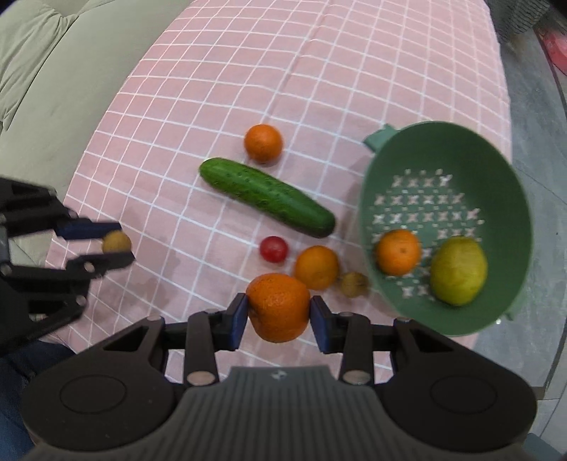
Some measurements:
Between the point at (438,312) and the orange near (277,306), what's closest to the camera? -> orange near (277,306)
Quick one: depth of the point at (135,142), in inches? Just the number. -> 12.7
Depth order question: does the point at (344,103) come after the point at (200,361) going away from the camera? -> Yes
